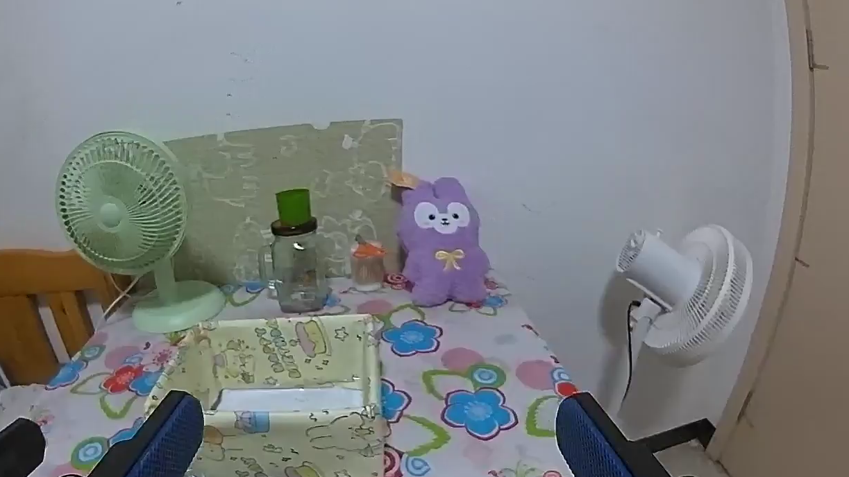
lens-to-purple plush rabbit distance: 66 cm
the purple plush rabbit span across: 12 cm
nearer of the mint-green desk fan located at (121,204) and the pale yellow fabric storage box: the pale yellow fabric storage box
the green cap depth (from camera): 61 cm
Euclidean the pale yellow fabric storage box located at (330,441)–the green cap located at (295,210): 39 cm
